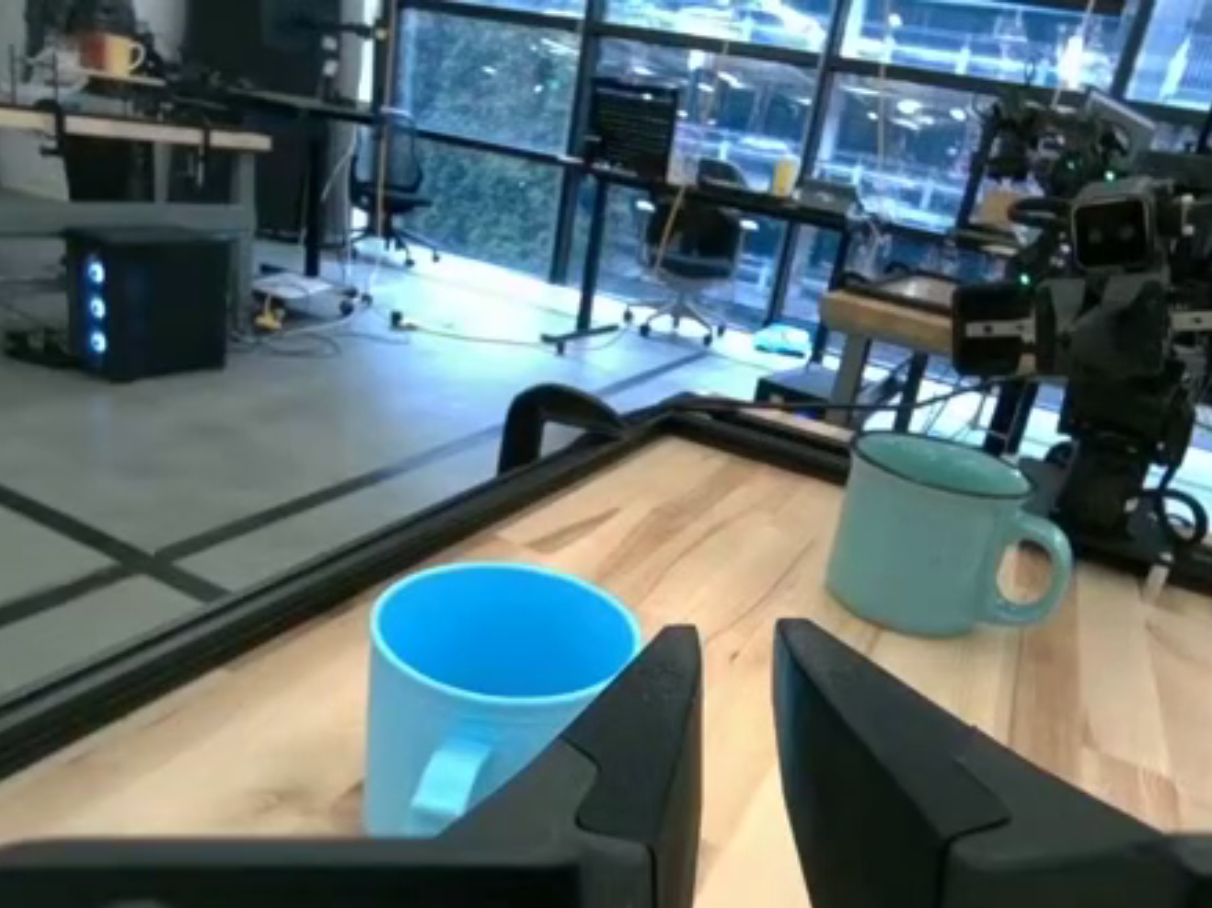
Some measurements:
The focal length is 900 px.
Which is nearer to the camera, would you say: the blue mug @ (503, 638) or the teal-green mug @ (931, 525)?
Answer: The blue mug.
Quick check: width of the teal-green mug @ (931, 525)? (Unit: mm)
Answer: 137 millimetres.
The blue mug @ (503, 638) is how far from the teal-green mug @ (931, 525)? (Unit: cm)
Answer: 28.0 centimetres.
